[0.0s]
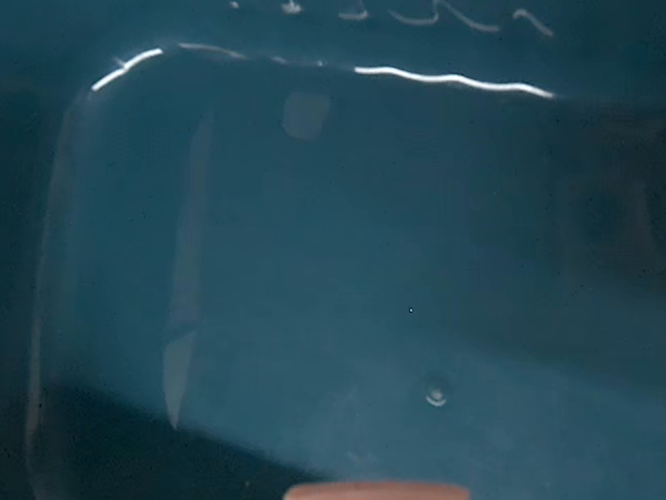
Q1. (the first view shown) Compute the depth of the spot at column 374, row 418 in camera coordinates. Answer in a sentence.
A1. The picture puts the spot at column 374, row 418 at a depth of 0.161 m.

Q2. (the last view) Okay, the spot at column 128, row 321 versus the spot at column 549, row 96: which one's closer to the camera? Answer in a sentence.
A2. Looking at the spot at column 128, row 321 and the spot at column 549, row 96, the camera sits closer to the spot at column 549, row 96.

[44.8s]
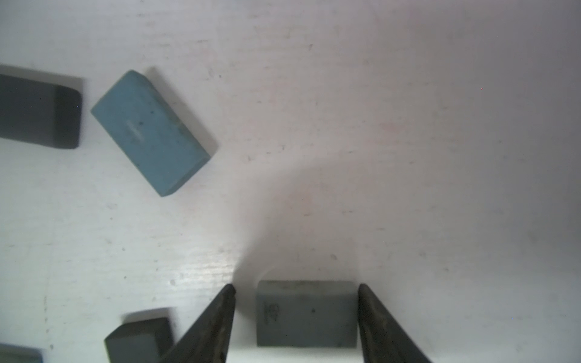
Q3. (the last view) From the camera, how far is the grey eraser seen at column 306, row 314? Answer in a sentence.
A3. The grey eraser seen at column 306, row 314 lies at roughly 0.085 m from the camera.

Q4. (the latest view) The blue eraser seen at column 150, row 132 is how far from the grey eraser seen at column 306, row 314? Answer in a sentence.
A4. From the grey eraser seen at column 306, row 314 to the blue eraser seen at column 150, row 132 it is 0.093 m.

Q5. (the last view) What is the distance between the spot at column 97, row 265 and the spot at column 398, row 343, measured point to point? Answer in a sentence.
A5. Measured in 3D, the distance from the spot at column 97, row 265 to the spot at column 398, row 343 is 0.128 m.

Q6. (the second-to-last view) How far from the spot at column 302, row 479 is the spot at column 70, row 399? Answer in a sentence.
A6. As the crow flies, the spot at column 70, row 399 to the spot at column 302, row 479 is 0.068 m.

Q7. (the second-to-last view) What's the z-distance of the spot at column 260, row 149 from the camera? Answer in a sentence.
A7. The camera is separated from the spot at column 260, row 149 by 0.166 m.

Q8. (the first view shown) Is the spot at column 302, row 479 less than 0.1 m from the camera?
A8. Nope.

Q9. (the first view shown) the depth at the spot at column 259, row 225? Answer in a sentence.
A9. The spot at column 259, row 225 is at a depth of 0.168 m.

